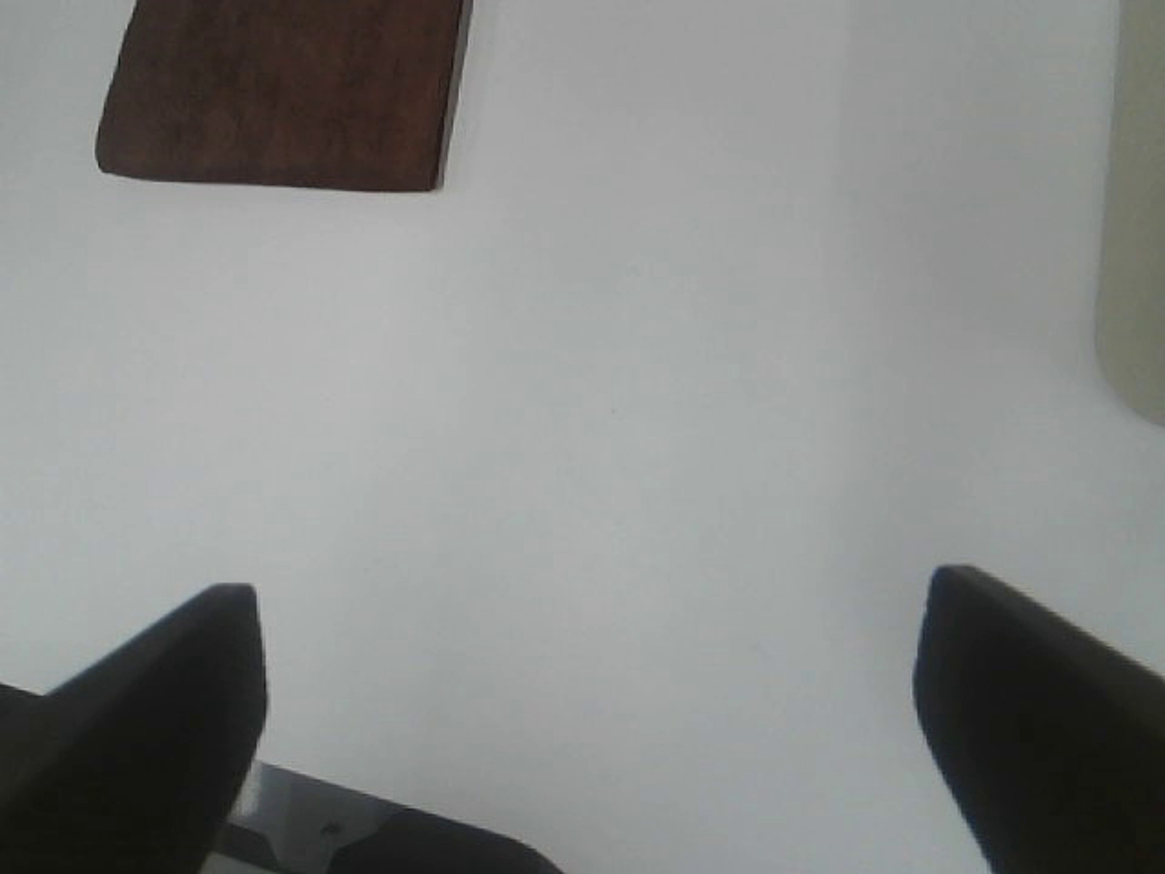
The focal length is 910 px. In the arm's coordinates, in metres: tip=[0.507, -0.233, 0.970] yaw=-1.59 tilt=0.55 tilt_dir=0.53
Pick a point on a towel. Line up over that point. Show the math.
Towel: at (281, 91)
Where the gripper would land: (751, 547)
Offset right in the picture ≈ -0.201 m
Offset up in the picture ≈ 0.193 m
Picture right, in the arm's axes = (cos(yaw), sin(yaw)) = (cos(-1.59), sin(-1.59)) = (-0.019, -1.000)
Picture up, in the arm's axes = (-sin(yaw), cos(yaw)) = (1.000, -0.019)
Move = offset right × picture right + offset up × picture up = -0.201 × (-0.019, -1.000) + 0.193 × (1.000, -0.019) = (0.197, 0.197) m
New position = tip + move = (0.507, -0.233) + (0.197, 0.197) = (0.704, -0.036) m
Length of the move = √(0.197² + 0.197²) = 0.279 m
Lined up to begin with (within 0.02 m)? 0.279 ≥ 0.02, so no
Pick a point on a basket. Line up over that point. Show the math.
Basket: at (1133, 237)
Where the gripper would land: (751, 547)
Offset right in the picture ≈ 0.124 m
Offset up in the picture ≈ 0.103 m
Picture right, in the arm's axes = (cos(yaw), sin(yaw)) = (cos(-1.59), sin(-1.59)) = (-0.019, -1.000)
Picture up, in the arm's axes = (-sin(yaw), cos(yaw)) = (1.000, -0.019)
Move = offset right × picture right + offset up × picture up = 0.124 × (-0.019, -1.000) + 0.103 × (1.000, -0.019) = (0.101, -0.126) m
New position = tip + move = (0.507, -0.233) + (0.101, -0.126) = (0.608, -0.359) m
Length of the move = √(0.101² + (-0.126)²) = 0.161 m
Lined up to begin with (within 0.02 m)? 0.161 ≥ 0.02, so no
